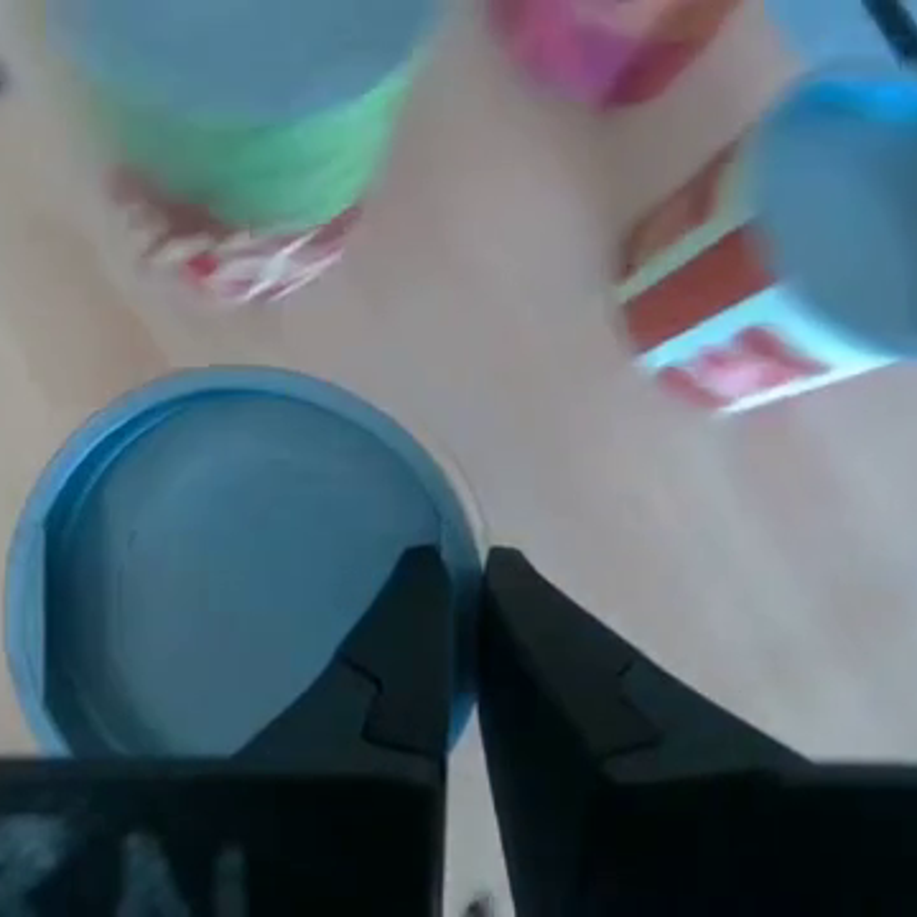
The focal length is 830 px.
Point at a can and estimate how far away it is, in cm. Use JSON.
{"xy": [821, 263], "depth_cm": 16.6}
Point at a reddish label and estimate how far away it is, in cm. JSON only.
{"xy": [245, 266], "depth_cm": 18.0}
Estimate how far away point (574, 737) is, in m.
0.063
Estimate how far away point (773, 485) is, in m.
0.215
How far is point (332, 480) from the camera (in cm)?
11.4
